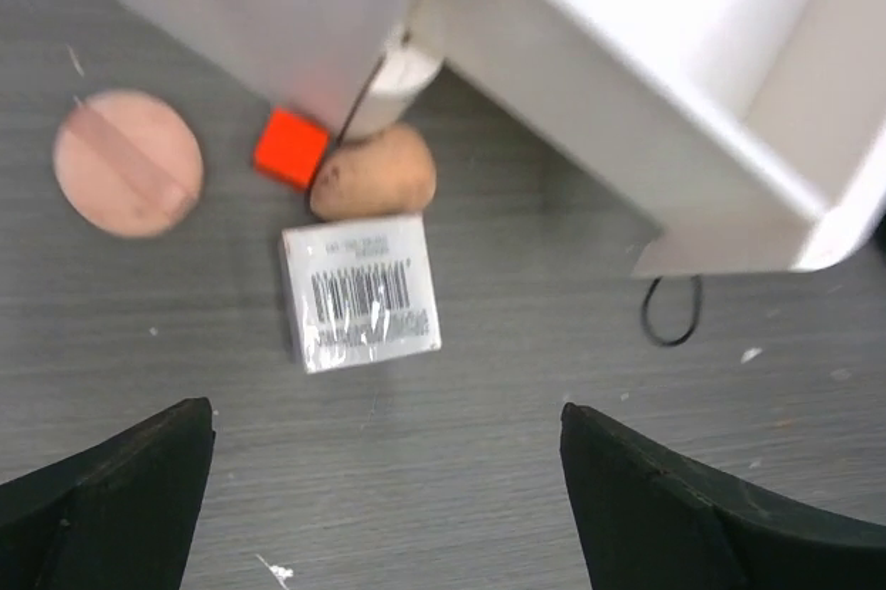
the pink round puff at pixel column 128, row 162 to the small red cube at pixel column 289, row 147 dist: 3 in
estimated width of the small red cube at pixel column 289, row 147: 1 in
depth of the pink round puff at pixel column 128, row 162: 10 in
